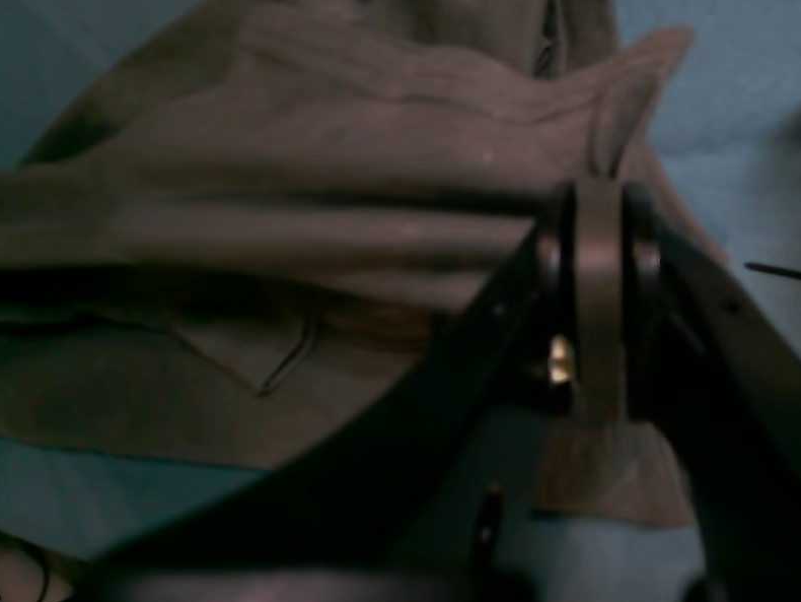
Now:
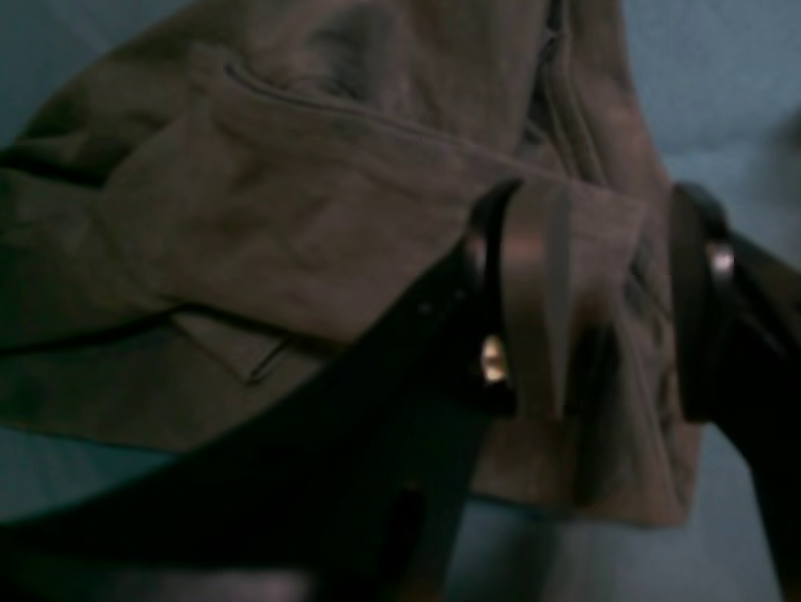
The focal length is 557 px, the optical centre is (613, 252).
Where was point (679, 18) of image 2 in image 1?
[675, 21]
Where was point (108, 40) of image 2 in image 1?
[110, 56]
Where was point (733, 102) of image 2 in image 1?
[731, 103]
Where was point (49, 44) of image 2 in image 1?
[51, 61]
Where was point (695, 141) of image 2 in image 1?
[693, 144]
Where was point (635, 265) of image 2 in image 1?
hidden
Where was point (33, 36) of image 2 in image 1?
[36, 54]
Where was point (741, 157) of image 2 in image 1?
[740, 159]
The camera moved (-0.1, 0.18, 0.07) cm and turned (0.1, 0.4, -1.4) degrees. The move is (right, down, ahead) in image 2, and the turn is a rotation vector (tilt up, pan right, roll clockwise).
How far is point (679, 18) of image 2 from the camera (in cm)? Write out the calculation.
Match in image 1: (675, 21)
Lens distortion: small
Corrected for the turn = (675, 21) rotated by (-0.1, -0.4, 1.4) degrees = (677, 24)
Shift in y = 24 - 18 = 6 px, too small to triangulate
Depth ≈ 18.4 cm
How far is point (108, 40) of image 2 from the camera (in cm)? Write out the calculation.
Match in image 1: (110, 56)
Lens distortion: small
Corrected for the turn = (110, 56) rotated by (-0.1, -0.4, 1.4) degrees = (108, 44)
Shift in y = 44 - 40 = 4 px, too small to triangulate
Depth ≈ 25.3 cm
